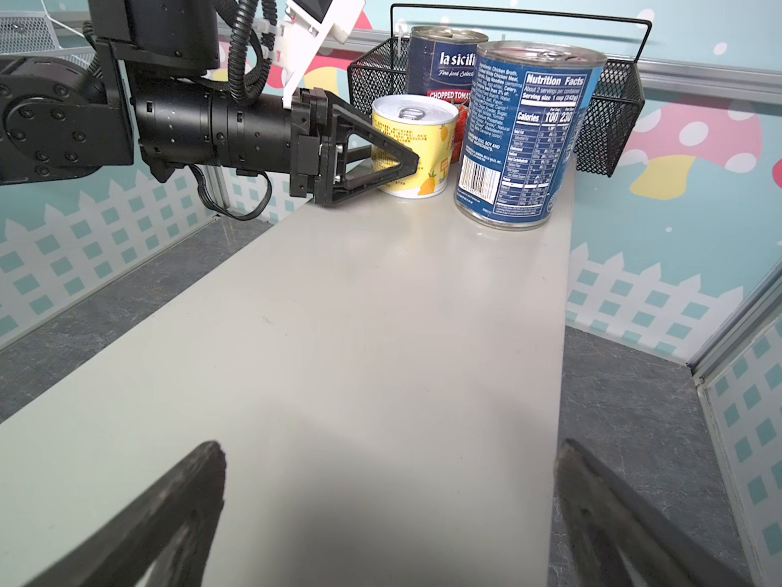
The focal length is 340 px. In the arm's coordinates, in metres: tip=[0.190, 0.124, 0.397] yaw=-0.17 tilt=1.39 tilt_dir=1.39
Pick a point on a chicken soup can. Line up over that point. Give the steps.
Chicken soup can: pixel (533, 84)
Going straight down, the gripper lands at: (380, 524)
Offset right in the image ≈ 0.089 m
Offset up in the image ≈ 0.187 m
Image right, in the arm's axes = (cos(yaw), sin(yaw)) = (cos(-0.17), sin(-0.17)) = (0.986, -0.169)
Image up, in the arm's axes = (-sin(yaw), cos(yaw)) = (0.169, 0.986)
Move = offset right × image right + offset up × image up = 0.089 × (0.986, -0.169) + 0.187 × (0.169, 0.986) = (0.119, 0.169) m
New position = tip + move = (0.190, 0.124) + (0.119, 0.169) = (0.309, 0.293) m
Length of the move = √(0.119² + 0.169²) = 0.207 m
Lined up to begin with (within 0.02 m)? 0.207 ≥ 0.02, so no
